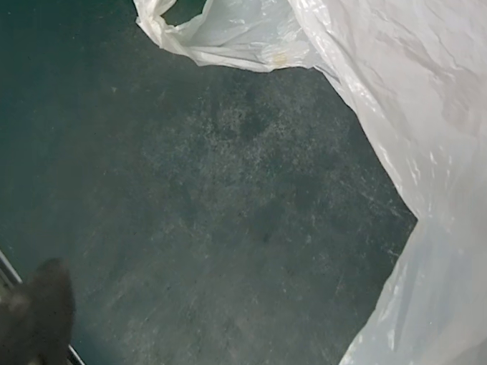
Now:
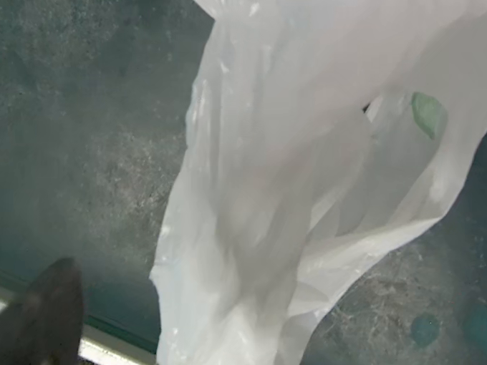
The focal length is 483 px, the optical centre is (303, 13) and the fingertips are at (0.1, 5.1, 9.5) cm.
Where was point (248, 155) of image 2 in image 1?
[430, 334]
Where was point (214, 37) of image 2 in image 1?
[417, 231]
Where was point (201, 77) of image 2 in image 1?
[404, 258]
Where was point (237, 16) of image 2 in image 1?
[439, 222]
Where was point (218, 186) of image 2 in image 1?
[396, 353]
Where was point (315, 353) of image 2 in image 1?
out of view
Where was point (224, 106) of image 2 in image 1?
[417, 287]
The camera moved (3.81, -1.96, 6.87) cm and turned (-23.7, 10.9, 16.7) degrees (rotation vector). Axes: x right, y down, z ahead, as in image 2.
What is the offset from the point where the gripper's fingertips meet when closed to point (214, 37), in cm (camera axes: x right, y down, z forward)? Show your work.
Same point in image 1: (417, 231)
Lens distortion: small
With the camera's turn undone = (417, 231) rotated by (23.7, -10.9, -16.7) degrees = (342, -7)
Disparity in x = 342 - 214 = 128 px
Pixels from centre = 342 - 303 = 39 px
Depth = (focal length · move right - pixels from centre · move ahead) / disparity = (483 · 3.81 - 39 · 6.87) / 128 = (1840.23 - 267.93) / 128 = 1572.3 / 128 = 12.3 cm
Right of the camera = (x - centre x) · depth / focal length = (214 - 303) · 12.3 / 483 = -2.3 cm
Down from the camera = (y - centre y) · depth / focal length = (37 - 13) · 12.3 / 483 = 0.6 cm
From the fingertips = (right, down, depth) - fingertips = (-2.3, 0.6, 12.3) - (0.1, 5.1, 9.5) = (-2.4, -4.5, 2.8) cm
Between the fingers? no
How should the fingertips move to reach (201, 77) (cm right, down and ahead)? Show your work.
Same point in image 1: (404, 258)
Lens distortion: small
With the camera's turn undone = (404, 258) rotated by (23.7, -10.9, -16.7) degrees = (336, 18)
Disparity in x = 336 - 201 = 135 px
Pixels from centre = 336 - 303 = 33 px
Depth = (focal length · move right - pixels from centre · move ahead) / disparity = (483 · 3.81 - 33 · 6.87) / 135 = (1840.23 - 226.71) / 135 = 1613.52 / 135 = 12.0 cm
Right of the camera = (x - centre x) · depth / focal length = (201 - 303) · 12.0 / 483 = -2.5 cm
Down from the camera = (y - centre y) · depth / focal length = (77 - 13) · 12.0 / 483 = 1.6 cm
From the fingertips = (right, down, depth) - fingertips = (-2.5, 1.6, 12.0) - (0.1, 5.1, 9.5) = (-2.6, -3.5, 2.5) cm
Between the fingers? no
